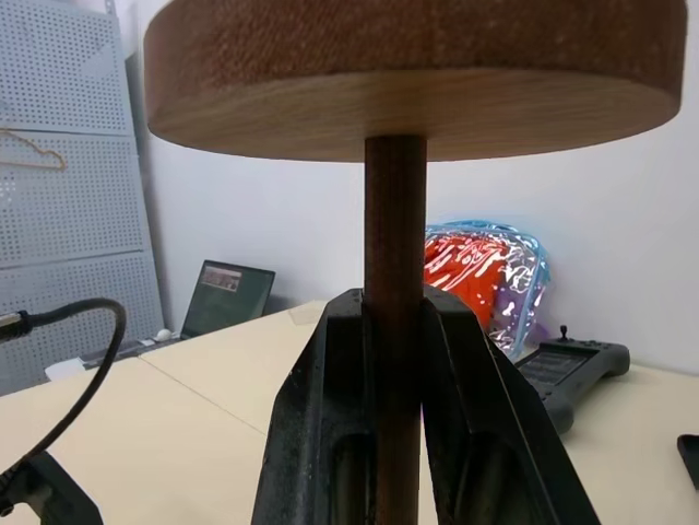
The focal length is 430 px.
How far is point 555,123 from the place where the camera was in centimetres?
7.1

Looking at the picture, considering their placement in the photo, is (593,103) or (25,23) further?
(25,23)

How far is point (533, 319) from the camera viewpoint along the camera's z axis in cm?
54.9

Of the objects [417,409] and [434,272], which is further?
[434,272]

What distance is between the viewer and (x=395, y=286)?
8.2cm

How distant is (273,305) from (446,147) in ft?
3.084

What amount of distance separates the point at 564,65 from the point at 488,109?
0.015 meters

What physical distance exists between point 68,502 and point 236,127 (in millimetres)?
206

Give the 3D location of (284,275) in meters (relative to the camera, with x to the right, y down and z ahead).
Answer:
(-0.133, 0.029, 0.968)

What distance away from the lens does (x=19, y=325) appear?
0.177 meters

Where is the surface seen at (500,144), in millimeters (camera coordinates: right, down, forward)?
(34, -25, 93)

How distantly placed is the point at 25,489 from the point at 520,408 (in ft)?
0.776

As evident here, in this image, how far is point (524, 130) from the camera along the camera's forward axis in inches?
3.02

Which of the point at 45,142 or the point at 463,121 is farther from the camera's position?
the point at 45,142

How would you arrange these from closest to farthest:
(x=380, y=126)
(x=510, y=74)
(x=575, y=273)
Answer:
(x=510, y=74), (x=380, y=126), (x=575, y=273)

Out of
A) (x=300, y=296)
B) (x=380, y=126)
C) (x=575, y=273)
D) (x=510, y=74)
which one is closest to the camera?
(x=510, y=74)

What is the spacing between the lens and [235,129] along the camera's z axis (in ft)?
0.244

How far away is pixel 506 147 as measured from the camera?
0.095 metres

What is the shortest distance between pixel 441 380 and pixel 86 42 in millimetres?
1478

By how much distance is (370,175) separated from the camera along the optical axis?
83 millimetres

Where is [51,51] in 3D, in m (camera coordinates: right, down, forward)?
(-0.777, -0.559, 1.132)

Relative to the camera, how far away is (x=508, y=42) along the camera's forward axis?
0.156 ft

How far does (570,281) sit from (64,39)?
4.450ft
